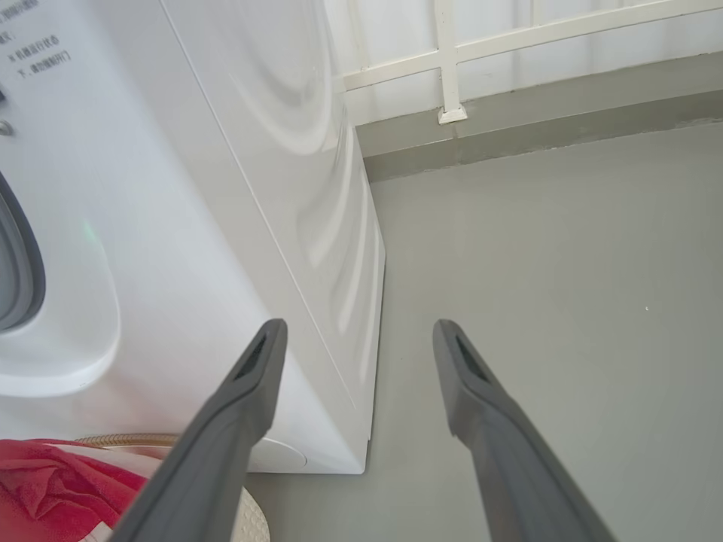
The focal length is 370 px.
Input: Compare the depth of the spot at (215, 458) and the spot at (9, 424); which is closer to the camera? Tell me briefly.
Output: The spot at (215, 458), by the look of it.
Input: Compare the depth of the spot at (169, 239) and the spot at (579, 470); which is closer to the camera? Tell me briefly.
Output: The spot at (169, 239), by the look of it.
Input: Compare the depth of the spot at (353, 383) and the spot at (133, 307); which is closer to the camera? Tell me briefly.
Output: The spot at (133, 307), by the look of it.
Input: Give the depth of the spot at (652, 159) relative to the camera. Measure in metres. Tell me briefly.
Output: 0.761 m or so.
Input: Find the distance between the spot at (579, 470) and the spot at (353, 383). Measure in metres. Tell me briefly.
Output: About 0.250 m, straight-line.
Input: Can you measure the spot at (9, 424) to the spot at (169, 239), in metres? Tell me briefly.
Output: Estimated: 0.430 m.
